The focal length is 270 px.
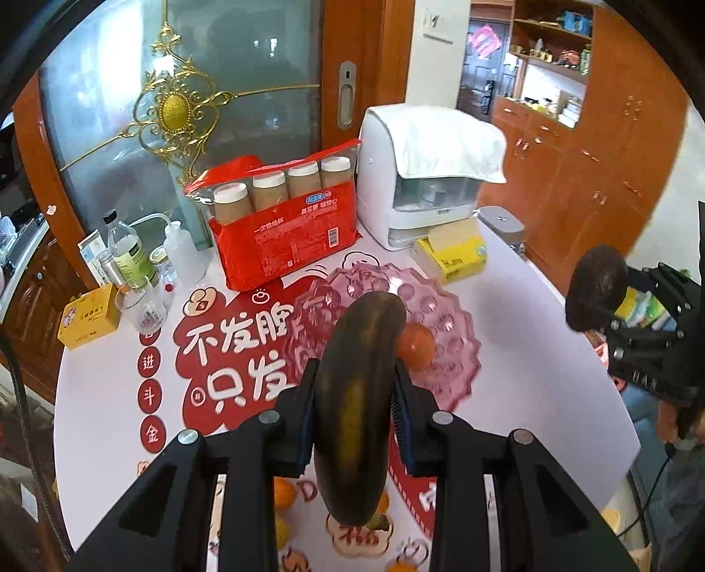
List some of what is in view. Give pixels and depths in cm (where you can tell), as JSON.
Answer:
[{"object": "pink glass dish", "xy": [445, 317]}, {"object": "yellow tissue box", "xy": [451, 255], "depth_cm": 48.6}, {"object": "cloth", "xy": [423, 172], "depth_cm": 39.1}, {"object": "blackened banana", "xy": [357, 396], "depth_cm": 8.9}]

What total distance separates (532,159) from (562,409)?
179.8 cm

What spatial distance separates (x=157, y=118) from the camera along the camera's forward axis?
0.32m

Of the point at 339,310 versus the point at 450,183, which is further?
the point at 450,183

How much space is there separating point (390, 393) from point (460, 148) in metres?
0.46

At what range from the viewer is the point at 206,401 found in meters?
0.34

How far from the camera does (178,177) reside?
437 mm

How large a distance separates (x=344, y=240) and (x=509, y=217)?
1.25 m

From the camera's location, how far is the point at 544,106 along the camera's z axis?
112.6 centimetres

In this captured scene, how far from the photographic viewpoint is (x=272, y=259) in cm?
45.4

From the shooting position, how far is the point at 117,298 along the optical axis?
1.324ft

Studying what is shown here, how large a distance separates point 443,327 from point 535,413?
223mm

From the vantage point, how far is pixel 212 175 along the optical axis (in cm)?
33.9

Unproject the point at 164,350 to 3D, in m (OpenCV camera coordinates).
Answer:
(-0.323, 0.090, 0.383)

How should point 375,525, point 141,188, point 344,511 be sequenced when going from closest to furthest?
point 344,511, point 375,525, point 141,188

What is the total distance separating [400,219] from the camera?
0.48 meters

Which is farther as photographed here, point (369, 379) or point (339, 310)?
point (339, 310)

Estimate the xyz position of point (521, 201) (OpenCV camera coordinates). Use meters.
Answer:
(1.267, -0.718, 1.627)
